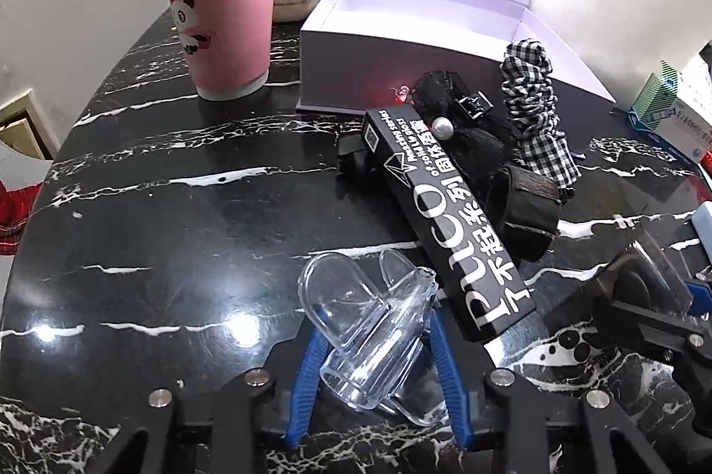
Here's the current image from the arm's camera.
Do you know how wide the black lettered box is, in centimeters?
About 2.9 centimeters
